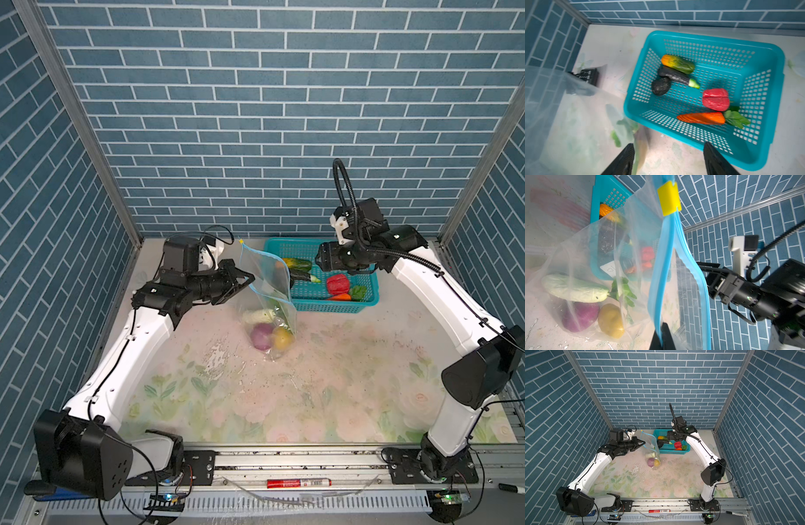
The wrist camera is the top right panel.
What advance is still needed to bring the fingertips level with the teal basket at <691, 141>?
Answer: 9.5cm
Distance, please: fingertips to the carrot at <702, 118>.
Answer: 23.5cm
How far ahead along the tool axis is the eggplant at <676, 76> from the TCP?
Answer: 26.2cm
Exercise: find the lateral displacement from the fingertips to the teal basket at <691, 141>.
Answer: 5.9cm to the right
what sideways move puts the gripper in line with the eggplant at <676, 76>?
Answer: 3.5cm to the right
